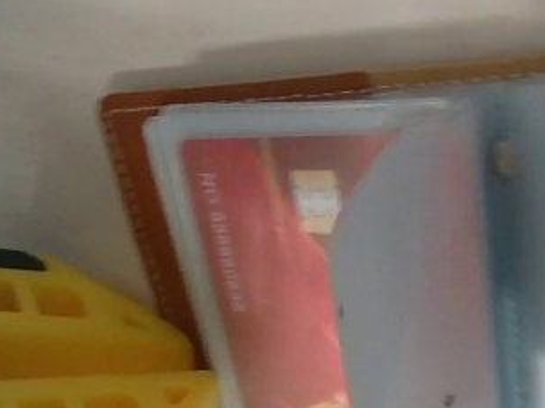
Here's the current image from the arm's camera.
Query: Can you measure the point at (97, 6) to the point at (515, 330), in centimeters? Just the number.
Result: 9.8
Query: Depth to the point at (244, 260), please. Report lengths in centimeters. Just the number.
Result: 13.2
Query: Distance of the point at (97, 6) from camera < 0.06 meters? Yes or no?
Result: No
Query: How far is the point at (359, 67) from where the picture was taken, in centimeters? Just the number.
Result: 12.3
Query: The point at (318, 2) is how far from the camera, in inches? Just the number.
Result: 4.9
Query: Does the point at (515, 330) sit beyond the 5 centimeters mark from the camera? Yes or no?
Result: Yes
